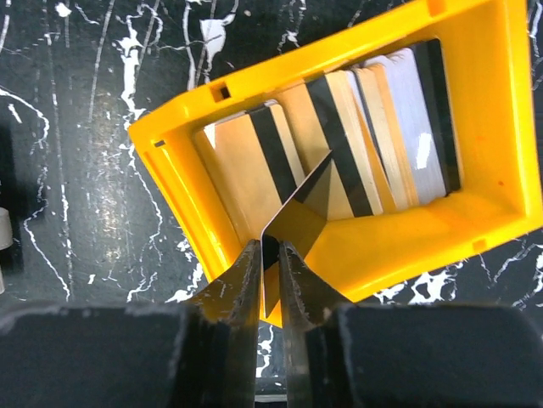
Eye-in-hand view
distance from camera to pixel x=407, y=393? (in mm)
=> 30 mm
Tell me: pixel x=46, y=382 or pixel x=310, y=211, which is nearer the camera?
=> pixel x=46, y=382
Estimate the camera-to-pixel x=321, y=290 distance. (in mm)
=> 91 mm
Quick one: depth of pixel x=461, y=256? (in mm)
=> 165 mm
